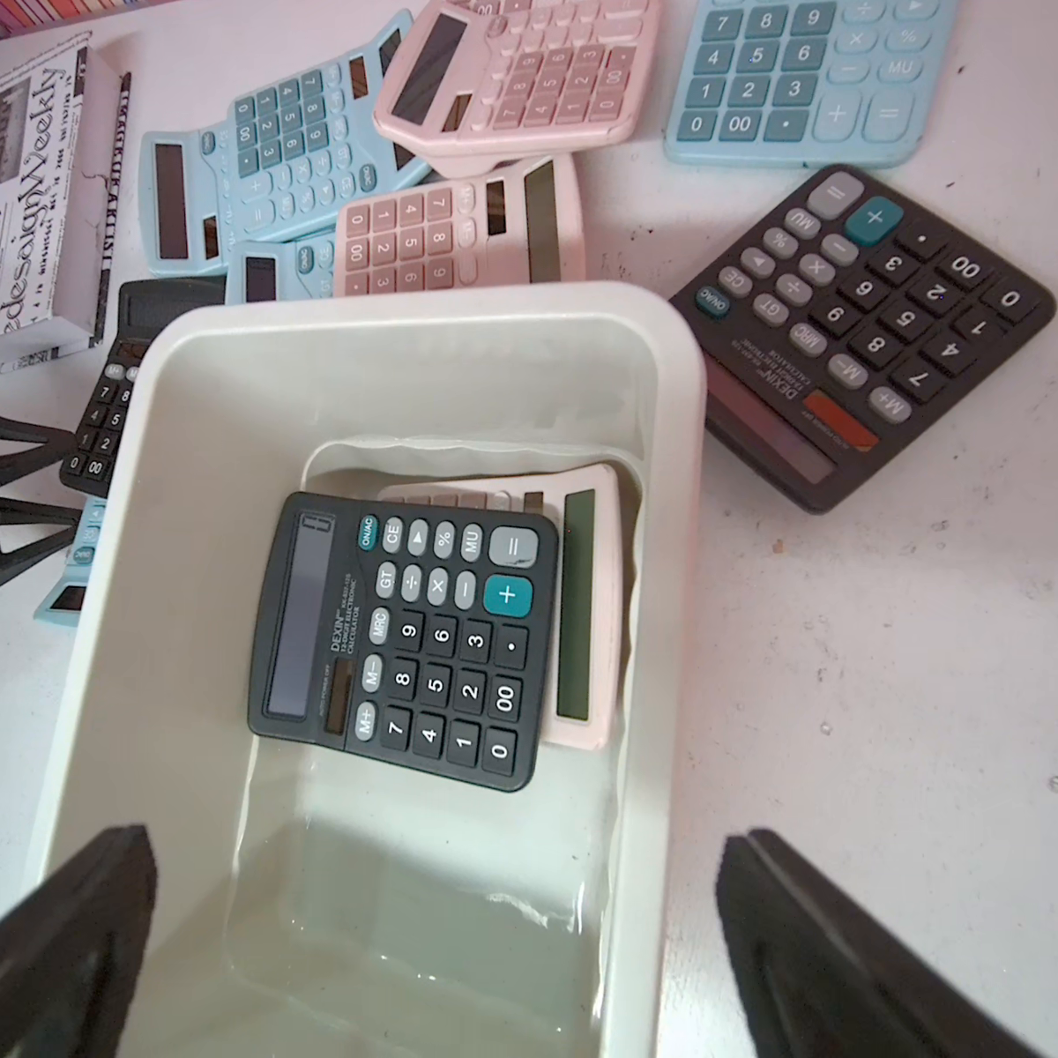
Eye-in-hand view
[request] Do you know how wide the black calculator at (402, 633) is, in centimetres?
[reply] 14.9 centimetres
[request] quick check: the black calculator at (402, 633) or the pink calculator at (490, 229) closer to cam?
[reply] The black calculator
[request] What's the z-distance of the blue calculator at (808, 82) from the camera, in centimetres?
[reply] 30.2 centimetres
